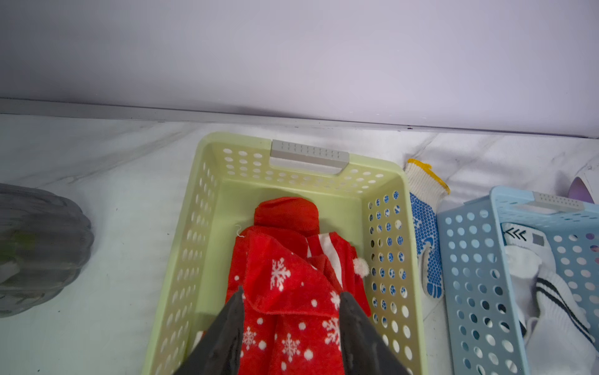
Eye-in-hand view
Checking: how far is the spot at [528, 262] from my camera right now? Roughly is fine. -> about 29cm
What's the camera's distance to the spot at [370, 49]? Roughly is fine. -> about 24cm
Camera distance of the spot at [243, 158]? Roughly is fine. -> about 22cm
